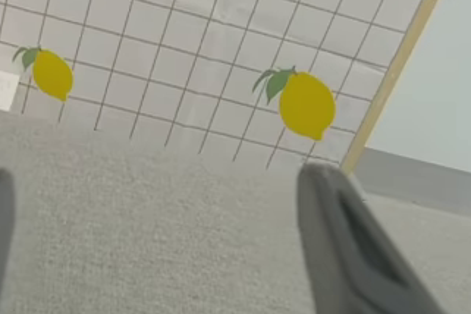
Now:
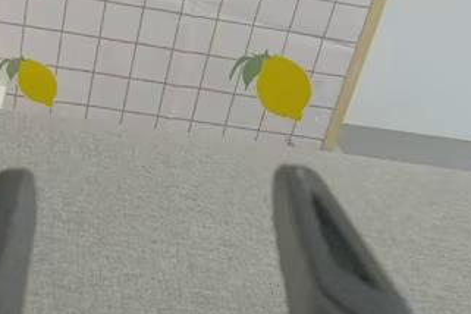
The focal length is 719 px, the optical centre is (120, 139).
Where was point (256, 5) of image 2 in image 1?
[288, 18]
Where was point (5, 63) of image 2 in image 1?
[21, 52]
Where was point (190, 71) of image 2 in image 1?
[212, 79]
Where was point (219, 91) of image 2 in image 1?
[240, 103]
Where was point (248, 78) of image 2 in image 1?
[272, 93]
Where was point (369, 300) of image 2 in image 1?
on the gripper
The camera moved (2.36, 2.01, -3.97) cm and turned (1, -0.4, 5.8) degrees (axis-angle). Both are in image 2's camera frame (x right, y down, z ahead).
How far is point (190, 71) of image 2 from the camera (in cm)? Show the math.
Same point in image 1: (212, 79)
Lens distortion: small
Corrected for the turn = (212, 79) rotated by (-1, 0.4, -5.8) degrees = (211, 82)
Shift in x = 211 - 190 = 21 px
Pixels from centre = 211 - 120 = 91 px
Depth = (focal length * move right - pixels from centre * move ahead) / shift = (719 * 2.36 - 91 * (-3.97)) / 21 = (1696.84 - (-361.27)) / 21 = 2058.11 / 21 = 98.0 cm
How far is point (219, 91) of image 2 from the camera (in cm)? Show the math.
Same point in image 1: (240, 103)
Lens distortion: small
Corrected for the turn = (240, 103) rotated by (-1, 0.4, -5.8) degrees = (241, 103)
Shift in x = 241 - 219 = 22 px
Pixels from centre = 241 - 120 = 121 px
Depth = (focal length * move right - pixels from centre * move ahead) / shift = (719 * 2.36 - 121 * (-3.97)) / 22 = (1696.84 - (-480.37)) / 22 = 2177.21 / 22 = 99.0 cm
